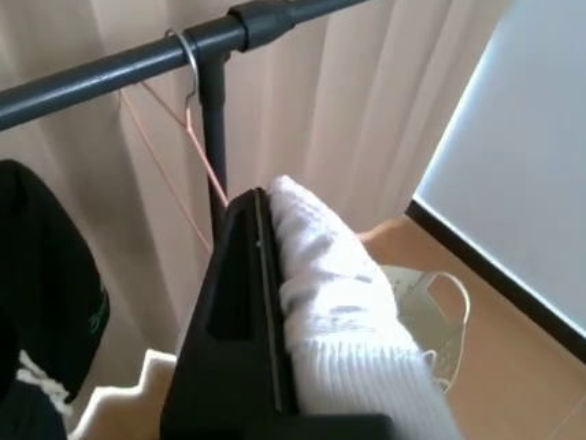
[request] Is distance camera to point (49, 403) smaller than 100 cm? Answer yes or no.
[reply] yes
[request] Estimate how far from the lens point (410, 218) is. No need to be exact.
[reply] Around 186 cm.
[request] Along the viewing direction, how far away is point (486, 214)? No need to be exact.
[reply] Point (486, 214) sits about 158 cm away.
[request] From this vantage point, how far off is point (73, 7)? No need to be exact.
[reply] That's 49 cm.
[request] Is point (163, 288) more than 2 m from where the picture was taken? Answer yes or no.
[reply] no
